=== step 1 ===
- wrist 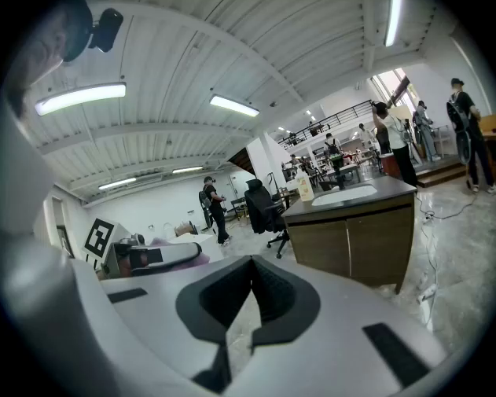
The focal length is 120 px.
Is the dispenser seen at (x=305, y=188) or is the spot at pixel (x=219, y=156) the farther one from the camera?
The spot at pixel (x=219, y=156) is deeper.
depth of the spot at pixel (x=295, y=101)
Depth: 2.62 metres.
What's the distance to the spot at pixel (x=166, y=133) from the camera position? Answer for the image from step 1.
I'd estimate 2.29 metres.
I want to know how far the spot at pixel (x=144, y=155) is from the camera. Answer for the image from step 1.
The spot at pixel (x=144, y=155) sits about 2.65 metres away.
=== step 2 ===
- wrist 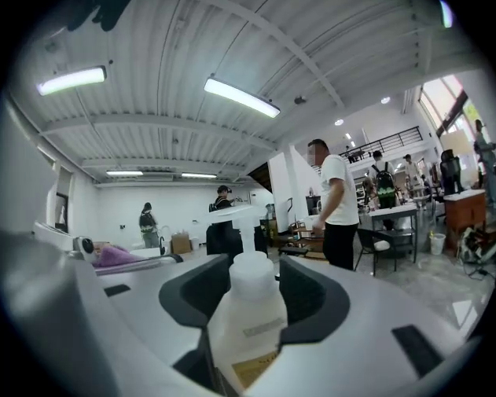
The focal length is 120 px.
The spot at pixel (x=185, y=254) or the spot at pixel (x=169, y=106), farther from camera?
My answer is the spot at pixel (x=185, y=254).
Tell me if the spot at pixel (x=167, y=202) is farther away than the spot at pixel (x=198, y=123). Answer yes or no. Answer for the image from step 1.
yes
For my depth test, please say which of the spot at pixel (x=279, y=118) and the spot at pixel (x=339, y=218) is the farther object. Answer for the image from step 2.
Probably the spot at pixel (x=279, y=118).
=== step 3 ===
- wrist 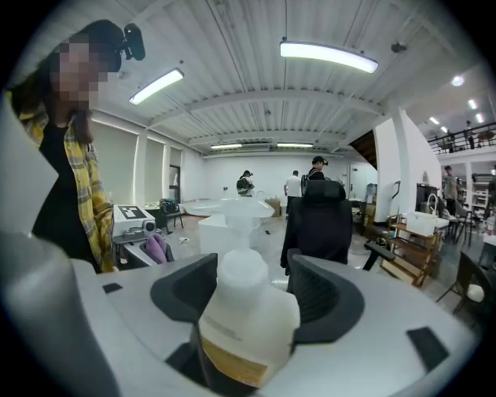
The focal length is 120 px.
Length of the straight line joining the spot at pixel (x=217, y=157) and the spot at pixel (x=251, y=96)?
About 3.72 metres, straight-line.
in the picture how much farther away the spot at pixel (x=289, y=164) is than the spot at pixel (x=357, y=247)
2.97 metres more distance.
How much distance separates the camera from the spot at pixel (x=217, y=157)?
5.26 metres.
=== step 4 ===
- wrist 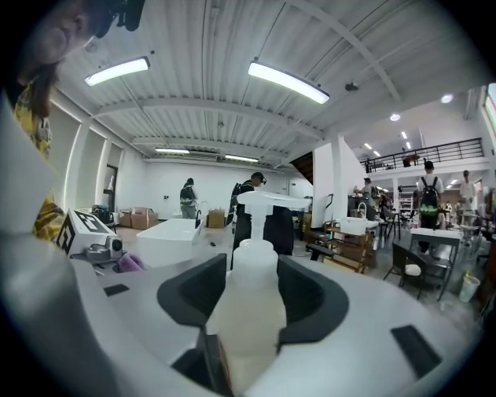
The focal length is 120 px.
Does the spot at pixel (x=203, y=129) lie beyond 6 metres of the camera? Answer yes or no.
no
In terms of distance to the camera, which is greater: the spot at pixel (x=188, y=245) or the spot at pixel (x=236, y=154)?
Probably the spot at pixel (x=236, y=154).
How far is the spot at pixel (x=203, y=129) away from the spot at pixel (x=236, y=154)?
About 1.71 metres apart.
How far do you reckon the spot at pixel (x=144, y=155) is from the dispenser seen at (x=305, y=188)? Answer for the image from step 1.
Estimated: 3.96 metres.
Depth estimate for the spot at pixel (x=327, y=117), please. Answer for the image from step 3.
Maybe 2.34 metres.
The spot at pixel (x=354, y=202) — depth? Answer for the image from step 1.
I'd say 0.51 metres.
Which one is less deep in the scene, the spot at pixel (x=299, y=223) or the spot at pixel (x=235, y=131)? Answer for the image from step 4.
The spot at pixel (x=235, y=131) is closer.
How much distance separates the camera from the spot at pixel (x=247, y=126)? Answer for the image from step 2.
Around 2.45 metres.
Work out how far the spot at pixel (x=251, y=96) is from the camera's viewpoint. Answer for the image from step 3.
Approximately 1.85 metres.
